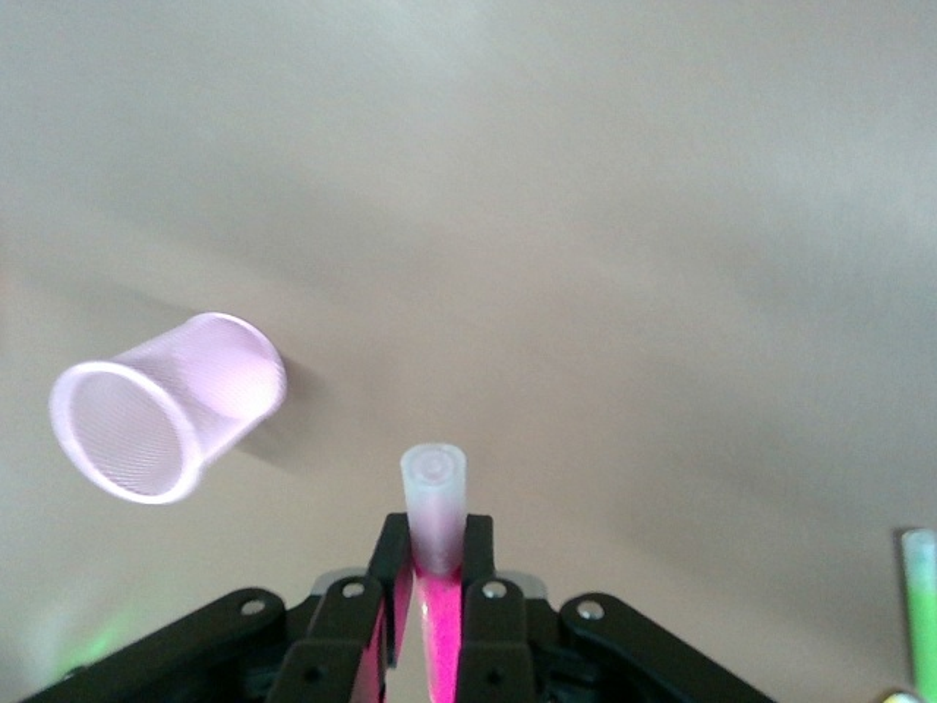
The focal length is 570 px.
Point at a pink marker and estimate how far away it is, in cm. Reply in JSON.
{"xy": [434, 514], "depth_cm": 14.4}
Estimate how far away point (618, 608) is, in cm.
11.1
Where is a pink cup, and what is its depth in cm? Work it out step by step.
Position in the image: (169, 403)
Edge pixels: (146, 343), (200, 476)
Span in pixels = sqrt((200 - 146)^2 + (476 - 343)^2) = 144 px
True span: about 8.2 cm
Distance from the camera = focal length * true span / span in pixels = 570 * 8.2 / 144 = 32.5 cm
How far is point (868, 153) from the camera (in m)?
0.267
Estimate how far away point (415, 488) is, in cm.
14.2
